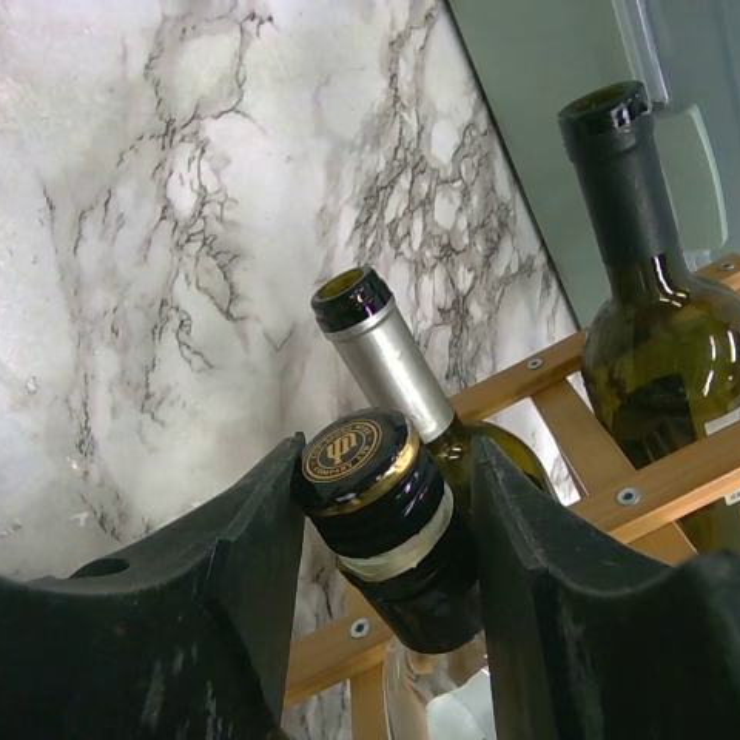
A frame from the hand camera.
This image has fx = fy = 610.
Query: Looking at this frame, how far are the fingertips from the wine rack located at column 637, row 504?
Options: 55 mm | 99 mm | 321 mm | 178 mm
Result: 99 mm
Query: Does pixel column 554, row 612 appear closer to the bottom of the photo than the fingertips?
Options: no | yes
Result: yes
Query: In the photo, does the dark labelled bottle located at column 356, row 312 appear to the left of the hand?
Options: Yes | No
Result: Yes
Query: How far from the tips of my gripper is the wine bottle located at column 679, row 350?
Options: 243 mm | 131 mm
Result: 131 mm
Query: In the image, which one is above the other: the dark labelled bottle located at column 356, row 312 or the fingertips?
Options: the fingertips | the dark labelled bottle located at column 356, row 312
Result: the dark labelled bottle located at column 356, row 312
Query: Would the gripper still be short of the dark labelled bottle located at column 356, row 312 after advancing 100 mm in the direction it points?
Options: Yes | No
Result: No
